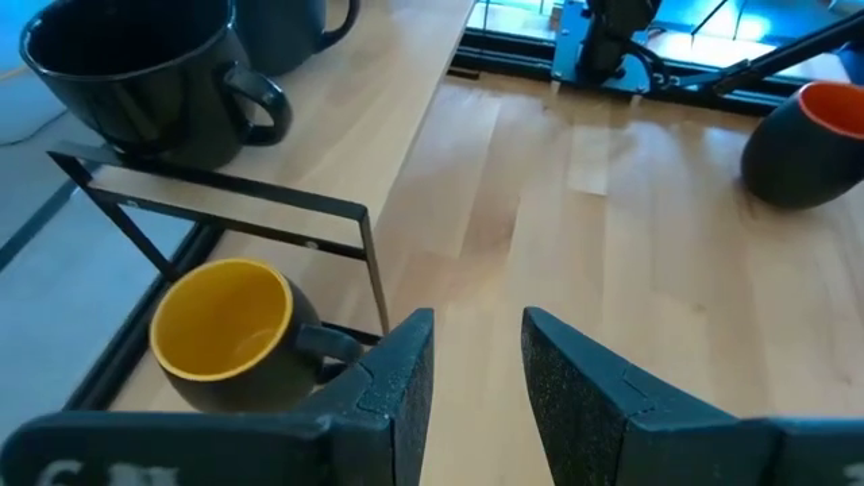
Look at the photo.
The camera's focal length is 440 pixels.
fingertips → the yellow mug at (223, 331): 27.1 centimetres
